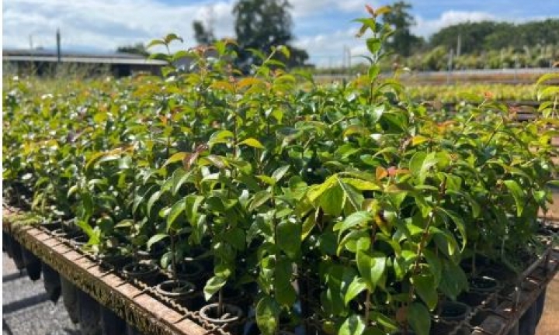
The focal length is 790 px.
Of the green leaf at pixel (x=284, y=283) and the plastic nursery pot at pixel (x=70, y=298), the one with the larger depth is the plastic nursery pot.
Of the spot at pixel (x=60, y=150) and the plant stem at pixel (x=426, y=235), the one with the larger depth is the spot at pixel (x=60, y=150).
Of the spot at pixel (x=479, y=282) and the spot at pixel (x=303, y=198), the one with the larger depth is the spot at pixel (x=479, y=282).
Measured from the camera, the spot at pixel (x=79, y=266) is 1.40 m away.
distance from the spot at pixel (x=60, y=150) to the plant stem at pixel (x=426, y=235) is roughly 0.94 m
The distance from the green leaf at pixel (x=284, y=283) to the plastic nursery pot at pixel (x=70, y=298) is 0.63 m.
